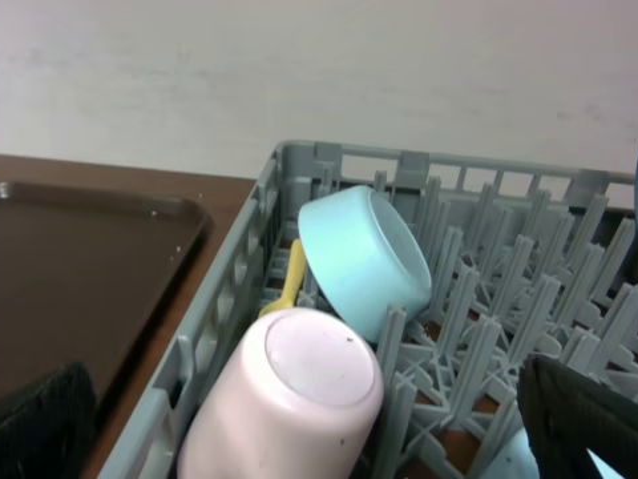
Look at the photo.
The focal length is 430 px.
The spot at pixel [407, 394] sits 0.202 m from the camera.
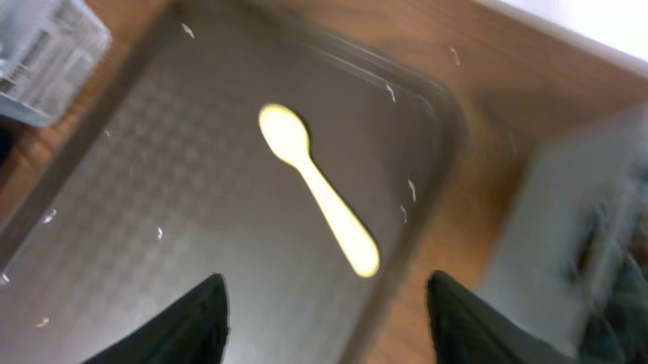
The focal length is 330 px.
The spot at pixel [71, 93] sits 0.294 m from the camera.
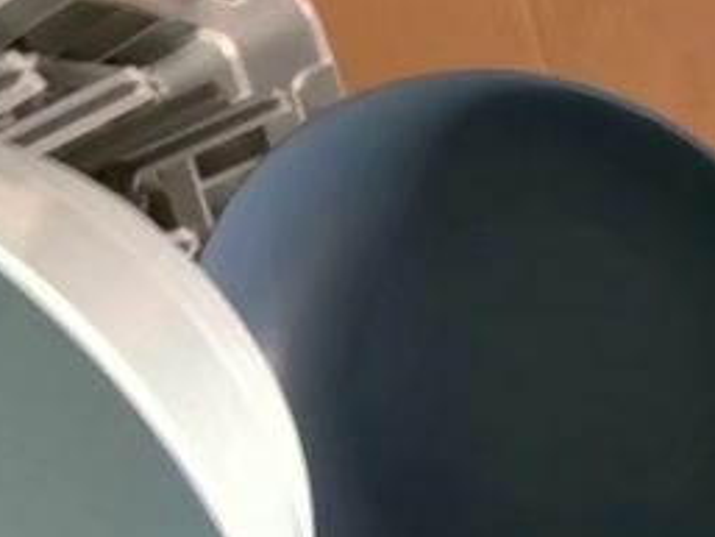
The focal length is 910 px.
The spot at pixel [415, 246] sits 0.291 m from the camera.
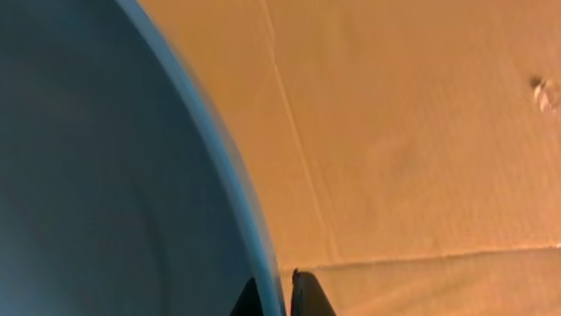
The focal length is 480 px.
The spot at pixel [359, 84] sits 0.390 m from the camera.
